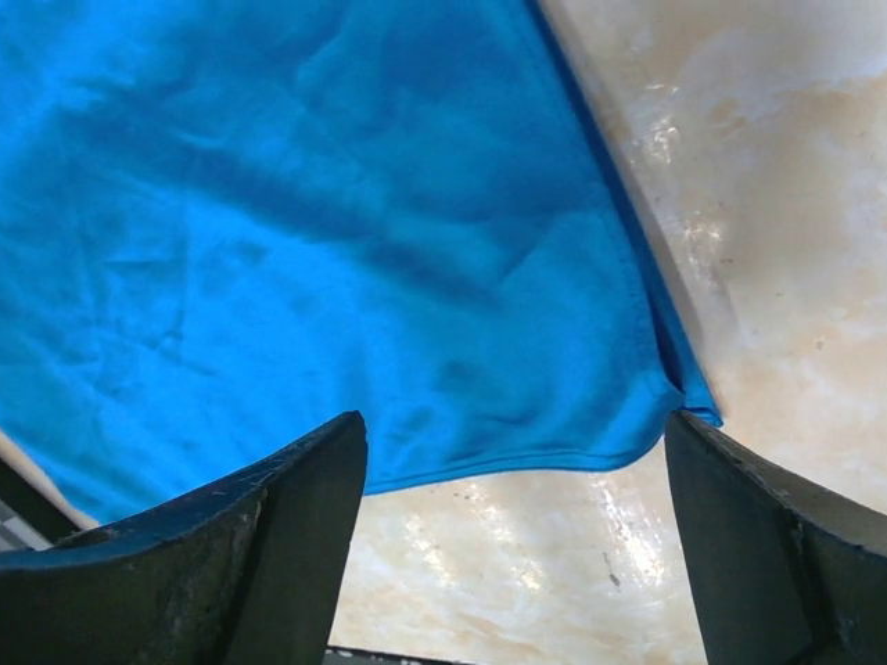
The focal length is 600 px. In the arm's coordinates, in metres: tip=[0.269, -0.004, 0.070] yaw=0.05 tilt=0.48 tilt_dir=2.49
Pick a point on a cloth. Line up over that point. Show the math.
Cloth: at (291, 227)
Spot straight below the gripper: (580, 316)
Offset right in the image ≈ -0.111 m
Offset up in the image ≈ 0.013 m
Image right, in the arm's axes = (cos(yaw), sin(yaw)) = (cos(0.05), sin(0.05)) = (0.999, 0.050)
Image up, in the arm's axes = (-sin(yaw), cos(yaw)) = (-0.050, 0.999)
Move = offset right × image right + offset up × image up = -0.111 × (0.999, 0.050) + 0.013 × (-0.050, 0.999) = (-0.112, 0.007) m
Goal = tip + move = (0.269, -0.004) + (-0.112, 0.007) = (0.157, 0.003) m
Length of the move = √((-0.112)² + 0.007²) = 0.112 m
Lined up before the move (within 0.02 m)? 0.112 ≥ 0.02, so no
